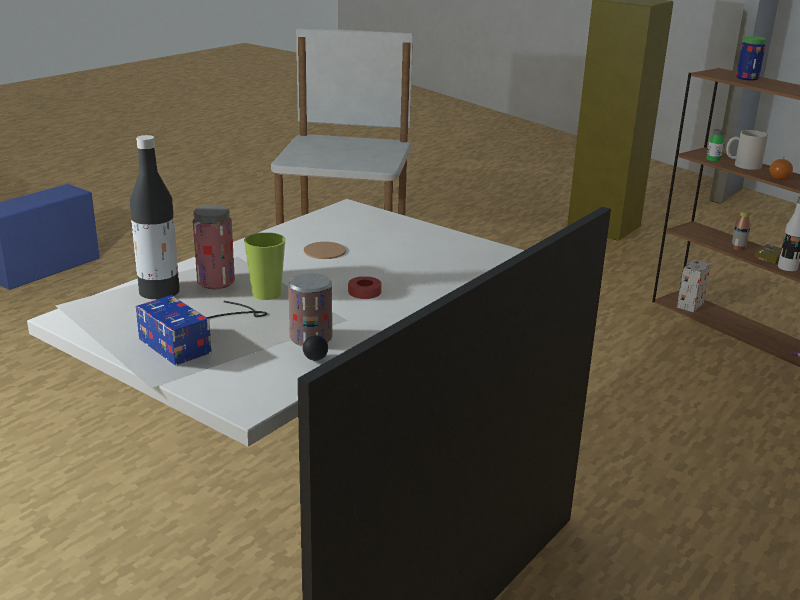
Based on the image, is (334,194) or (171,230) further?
(334,194)

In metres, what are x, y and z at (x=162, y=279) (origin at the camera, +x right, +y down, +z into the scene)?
(-0.443, -0.038, 1.736)

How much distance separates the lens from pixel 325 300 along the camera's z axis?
1567 millimetres

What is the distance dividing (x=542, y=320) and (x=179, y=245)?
2.254 meters

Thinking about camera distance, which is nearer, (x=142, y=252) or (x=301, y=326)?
(x=301, y=326)

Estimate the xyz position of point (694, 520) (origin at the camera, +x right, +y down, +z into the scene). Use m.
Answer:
(0.703, 0.526, 2.222)

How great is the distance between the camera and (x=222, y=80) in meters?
6.388

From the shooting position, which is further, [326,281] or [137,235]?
[137,235]

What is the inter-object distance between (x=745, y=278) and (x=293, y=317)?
8.108ft

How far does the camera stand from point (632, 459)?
244.3cm

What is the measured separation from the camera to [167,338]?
4.982ft

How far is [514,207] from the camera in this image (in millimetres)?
4201

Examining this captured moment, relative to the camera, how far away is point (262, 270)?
1728 millimetres

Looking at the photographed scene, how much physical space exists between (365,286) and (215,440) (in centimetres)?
90.0

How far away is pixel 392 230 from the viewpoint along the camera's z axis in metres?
2.109

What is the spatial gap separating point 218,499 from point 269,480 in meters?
0.138

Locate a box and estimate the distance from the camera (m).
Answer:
(173, 329), 1.502 m

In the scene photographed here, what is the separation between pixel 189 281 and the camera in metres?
1.828

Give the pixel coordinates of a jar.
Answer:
[213,246]
